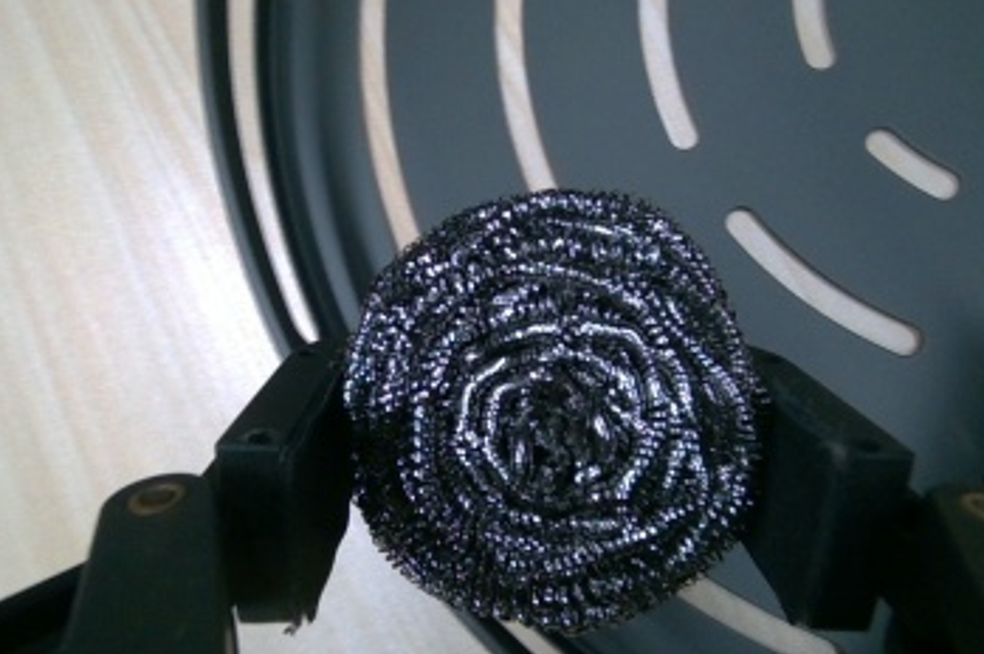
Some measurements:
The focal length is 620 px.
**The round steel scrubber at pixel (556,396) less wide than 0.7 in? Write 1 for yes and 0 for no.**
0

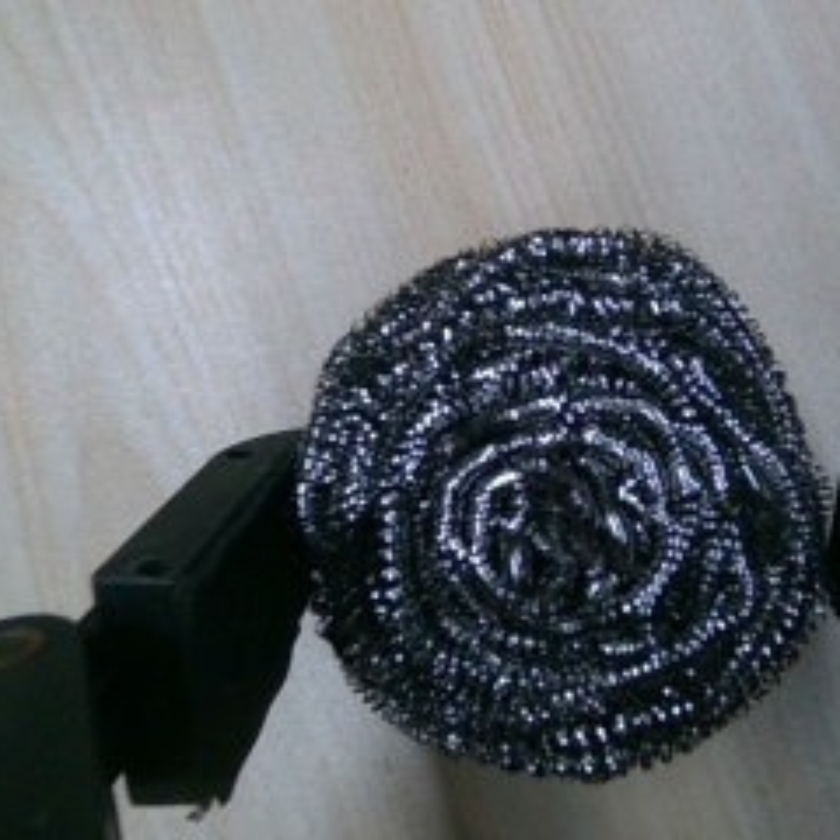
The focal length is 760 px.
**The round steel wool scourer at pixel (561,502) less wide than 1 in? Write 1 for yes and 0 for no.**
0

